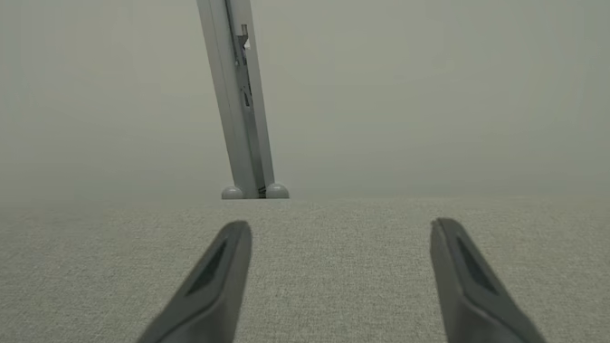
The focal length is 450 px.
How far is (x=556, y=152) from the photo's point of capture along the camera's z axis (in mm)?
659

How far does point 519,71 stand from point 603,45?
0.362ft

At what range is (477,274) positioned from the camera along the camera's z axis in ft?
0.273

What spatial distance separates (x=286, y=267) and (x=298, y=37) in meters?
0.418

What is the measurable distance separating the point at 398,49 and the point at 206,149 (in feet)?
1.143

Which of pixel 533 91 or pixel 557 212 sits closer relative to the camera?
pixel 557 212

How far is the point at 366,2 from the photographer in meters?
0.621

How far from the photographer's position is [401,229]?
1.259 feet

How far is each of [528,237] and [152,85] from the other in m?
0.590

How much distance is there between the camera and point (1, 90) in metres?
0.772

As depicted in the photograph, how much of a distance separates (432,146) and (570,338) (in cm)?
46.5

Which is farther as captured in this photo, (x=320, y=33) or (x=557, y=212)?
(x=320, y=33)

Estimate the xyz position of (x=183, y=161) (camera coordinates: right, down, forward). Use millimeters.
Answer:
(-207, -16, 775)

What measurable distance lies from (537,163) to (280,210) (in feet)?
1.483

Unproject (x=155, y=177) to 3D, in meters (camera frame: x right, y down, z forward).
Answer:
(-0.261, 0.012, 0.797)

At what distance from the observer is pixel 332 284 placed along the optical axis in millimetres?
314

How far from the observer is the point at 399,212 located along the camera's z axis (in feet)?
1.369

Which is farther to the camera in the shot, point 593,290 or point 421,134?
point 421,134

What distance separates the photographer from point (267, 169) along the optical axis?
0.770 m

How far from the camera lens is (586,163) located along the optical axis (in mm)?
657

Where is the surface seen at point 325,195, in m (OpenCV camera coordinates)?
(0.034, 0.043, 0.768)

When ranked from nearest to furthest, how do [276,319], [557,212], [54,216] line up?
[276,319] → [557,212] → [54,216]

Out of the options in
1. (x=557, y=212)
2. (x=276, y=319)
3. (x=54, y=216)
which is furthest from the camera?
(x=54, y=216)
